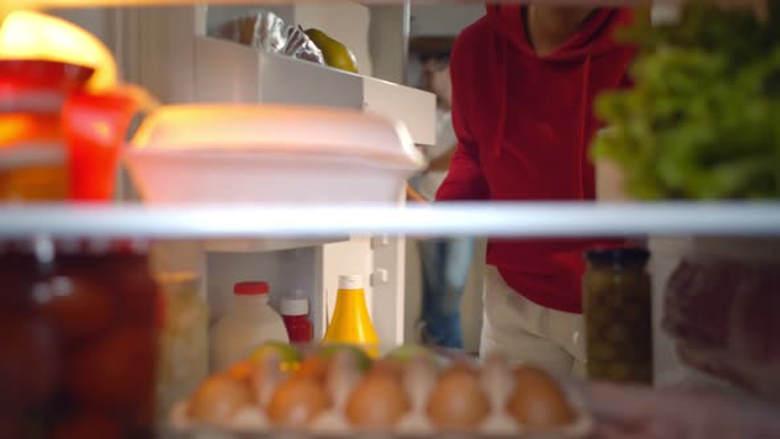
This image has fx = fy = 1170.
Please estimate the real-world length of the jar of green olive at (618,315), taking its longest visible dimension. (in centimeters) Round it.
Roughly 12 cm.
Depth-wise, which is further back, the packaged food item at (181,339) or the food container at (269,155)?
The packaged food item is further away.
Compute the real length of the packaged food item at (181,339). (in centimeters) Round it.
It's 14 cm long.
How far back from the lens is the plastic container lid at (278,131), in centimeters? Round it.
The depth is 94 cm.
Can you see whether the jar of green olive at (618,315) or the aluminum foil wrapped food at (270,36) is farther from the camera?
The aluminum foil wrapped food, it's more distant.
